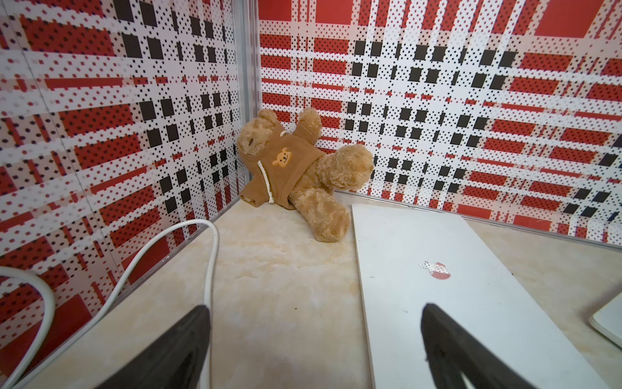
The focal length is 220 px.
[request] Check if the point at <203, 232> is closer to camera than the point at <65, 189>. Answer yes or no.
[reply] No
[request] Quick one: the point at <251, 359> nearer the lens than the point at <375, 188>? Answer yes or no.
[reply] Yes
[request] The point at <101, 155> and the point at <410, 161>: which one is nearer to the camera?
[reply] It looks like the point at <101, 155> is nearer.
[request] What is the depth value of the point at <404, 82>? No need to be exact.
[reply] About 43 cm.
